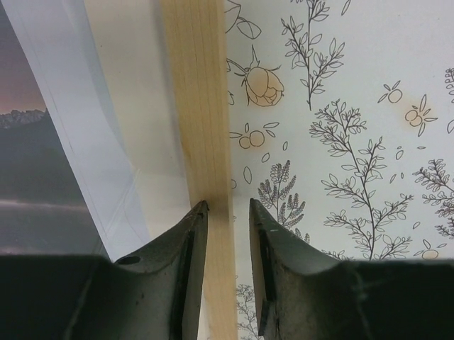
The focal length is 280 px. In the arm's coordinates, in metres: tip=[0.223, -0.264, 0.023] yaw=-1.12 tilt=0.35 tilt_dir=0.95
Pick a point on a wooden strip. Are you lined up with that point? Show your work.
Wooden strip: pixel (193, 21)
Where the gripper would land: (228, 202)
Gap right in the picture ≈ -0.014 m
Gap up in the picture ≈ 0.088 m
Picture right, in the arm's axes = (cos(yaw), sin(yaw)) = (cos(-1.12), sin(-1.12)) = (0.436, -0.900)
Picture up, in the arm's axes = (-sin(yaw), cos(yaw)) = (0.900, 0.436)
Move = gap right × picture right + gap up × picture up = -0.014 × (0.436, -0.900) + 0.088 × (0.900, 0.436) = (0.073, 0.051) m
New position = tip + move = (0.223, -0.264) + (0.073, 0.051) = (0.296, -0.213) m
Length of the move = √(0.073² + 0.051²) = 0.089 m
Lined up (within 0.02 m)? 0.089 ≥ 0.02, so no
